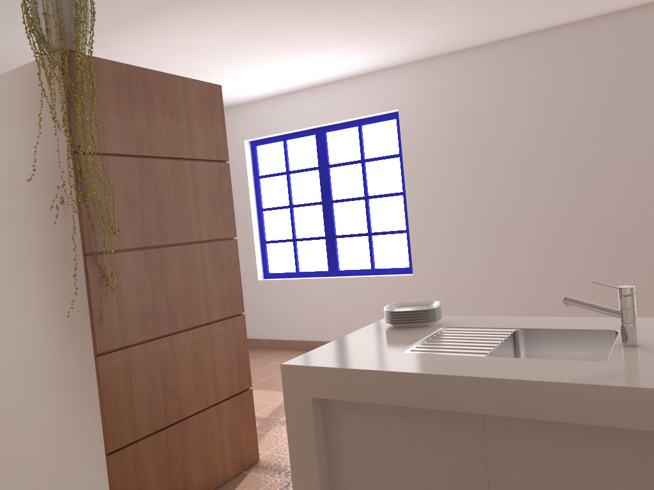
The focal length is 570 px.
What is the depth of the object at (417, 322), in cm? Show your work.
Edges: (385, 322), (441, 318)
Real size: about 22.4 cm
Apparent size = sqrt((441 - 385)^2 + (322 - 318)^2) = 56 px
Distance from the camera = focal length * real size / apparent size = 570 * 22.4 / 56 = 228.0 cm
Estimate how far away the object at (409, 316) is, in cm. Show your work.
Edges: (384, 318), (441, 315)
Real size: about 23.0 cm
Apparent size = sqrt((441 - 384)^2 + (318 - 315)^2) = 57 px
Distance from the camera = focal length * real size / apparent size = 570 * 23.0 / 57 = 230.0 cm
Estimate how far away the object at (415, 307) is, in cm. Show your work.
Edges: (383, 309), (440, 305)
Real size: about 23.0 cm
Apparent size = sqrt((440 - 383)^2 + (309 - 305)^2) = 57 px
Distance from the camera = focal length * real size / apparent size = 570 * 23.0 / 57 = 230.0 cm
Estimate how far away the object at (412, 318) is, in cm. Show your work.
Edges: (384, 319), (441, 316)
Real size: about 23.0 cm
Apparent size = sqrt((441 - 384)^2 + (319 - 316)^2) = 57 px
Distance from the camera = focal length * real size / apparent size = 570 * 23.0 / 57 = 230.0 cm
